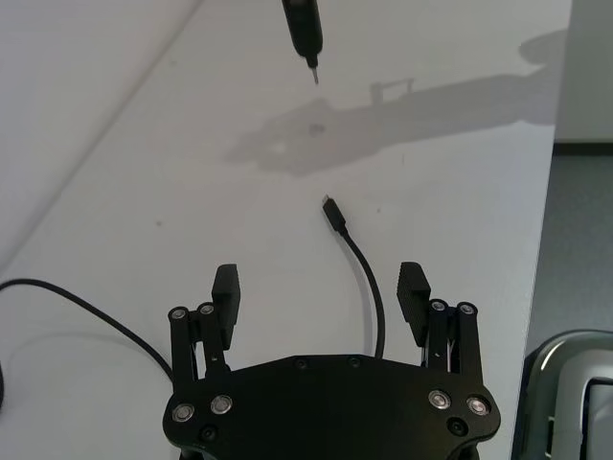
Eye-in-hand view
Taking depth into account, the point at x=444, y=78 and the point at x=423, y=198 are 17.0 centimeters apart.
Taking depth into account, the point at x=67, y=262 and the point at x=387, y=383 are 37.3 centimeters apart.
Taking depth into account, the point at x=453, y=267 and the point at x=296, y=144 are 19.7 centimeters apart.
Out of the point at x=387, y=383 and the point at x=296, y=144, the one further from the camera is the point at x=296, y=144.
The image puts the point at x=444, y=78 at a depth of 40.1 centimeters.
